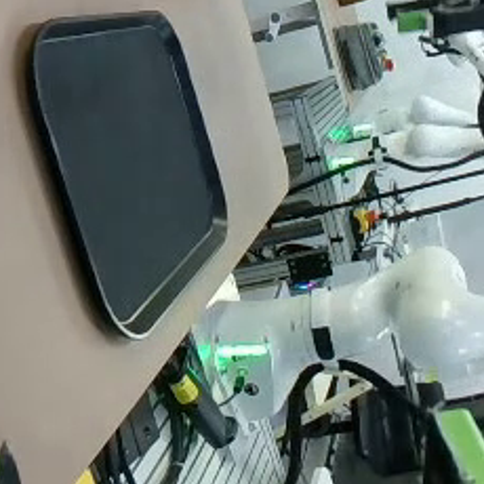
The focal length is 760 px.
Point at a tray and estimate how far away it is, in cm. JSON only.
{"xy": [110, 89], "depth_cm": 70.6}
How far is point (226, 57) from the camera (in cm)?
116.6
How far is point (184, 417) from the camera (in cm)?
96.9
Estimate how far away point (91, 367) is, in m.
0.546
